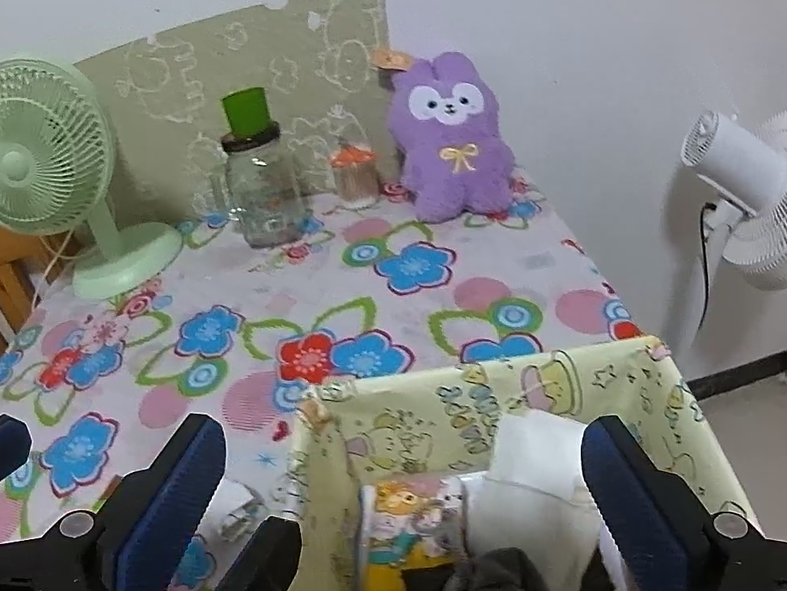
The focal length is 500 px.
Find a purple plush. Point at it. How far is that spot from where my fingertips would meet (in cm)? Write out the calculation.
Where the fingertips would meet: at (406, 423), depth ≈ 12.9 cm
Purple plush: at (455, 137), depth ≈ 56.0 cm
Ahead = object depth − fingertip depth = 56.0 − 12.9 = 43.1 cm
Right of the fingertips ≈ 6.1 cm
Down from the fingertips ≈ -20.9 cm
Distance = √(ahead² + right² + down²) = √(43.1² + 6.1² + (-20.9)²) = 48.3 cm
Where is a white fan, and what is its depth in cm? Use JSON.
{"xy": [771, 193], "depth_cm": 55.3}
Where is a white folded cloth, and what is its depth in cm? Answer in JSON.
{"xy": [535, 485], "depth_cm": 21.7}
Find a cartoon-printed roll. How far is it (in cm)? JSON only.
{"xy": [407, 540], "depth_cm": 24.0}
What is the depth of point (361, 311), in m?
0.47
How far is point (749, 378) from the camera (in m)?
1.11
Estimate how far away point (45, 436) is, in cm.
36.7
